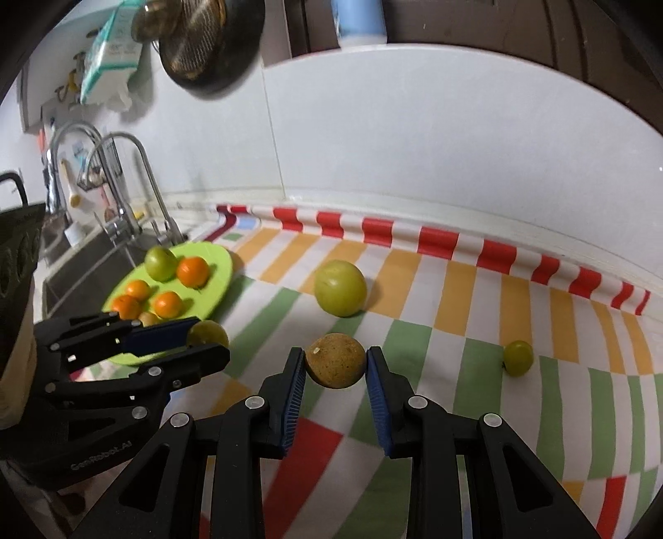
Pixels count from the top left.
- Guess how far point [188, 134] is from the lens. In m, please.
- 0.359 m.
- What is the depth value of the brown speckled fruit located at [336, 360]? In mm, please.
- 106 mm.
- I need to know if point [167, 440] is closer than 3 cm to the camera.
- No.
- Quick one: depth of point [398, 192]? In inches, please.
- 11.4 in.
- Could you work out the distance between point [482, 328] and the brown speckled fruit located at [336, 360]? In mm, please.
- 171 mm.
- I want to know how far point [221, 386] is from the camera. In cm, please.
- 19.1 cm.
